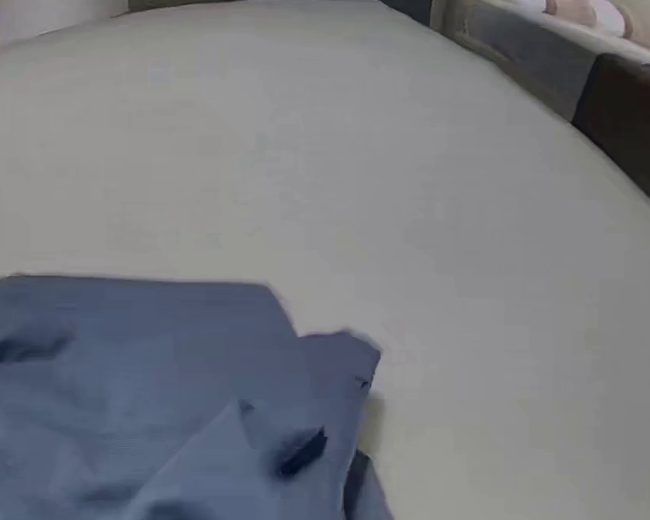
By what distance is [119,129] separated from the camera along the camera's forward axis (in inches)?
15.43

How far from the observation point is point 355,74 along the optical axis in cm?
53.2

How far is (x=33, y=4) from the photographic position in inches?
80.88

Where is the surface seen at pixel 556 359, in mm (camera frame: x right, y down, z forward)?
(123, 47, 210)

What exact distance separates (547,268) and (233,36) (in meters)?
0.64

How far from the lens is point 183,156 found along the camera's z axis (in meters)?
0.35

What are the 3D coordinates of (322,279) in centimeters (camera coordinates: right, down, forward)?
(-0.1, 1.1, 24.1)

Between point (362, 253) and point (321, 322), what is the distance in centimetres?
6.0

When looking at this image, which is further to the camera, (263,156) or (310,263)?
(263,156)

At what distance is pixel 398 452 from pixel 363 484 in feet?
0.07

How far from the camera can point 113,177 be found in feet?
1.06

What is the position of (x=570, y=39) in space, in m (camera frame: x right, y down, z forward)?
(0.955, -0.915, 1.474)

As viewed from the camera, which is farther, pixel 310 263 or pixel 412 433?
pixel 310 263

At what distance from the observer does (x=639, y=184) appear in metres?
1.21

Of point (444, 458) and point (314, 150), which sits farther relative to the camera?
point (314, 150)

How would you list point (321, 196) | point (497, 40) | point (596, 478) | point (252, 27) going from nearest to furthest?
point (596, 478)
point (321, 196)
point (252, 27)
point (497, 40)

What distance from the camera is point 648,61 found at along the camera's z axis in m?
1.39

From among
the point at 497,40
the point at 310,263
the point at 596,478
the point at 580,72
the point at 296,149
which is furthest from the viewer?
the point at 497,40

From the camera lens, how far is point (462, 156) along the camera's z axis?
37.4 centimetres

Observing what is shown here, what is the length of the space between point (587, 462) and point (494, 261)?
0.446 feet

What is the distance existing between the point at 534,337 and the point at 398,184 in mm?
153

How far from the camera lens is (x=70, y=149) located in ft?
1.20

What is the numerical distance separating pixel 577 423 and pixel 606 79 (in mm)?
1611
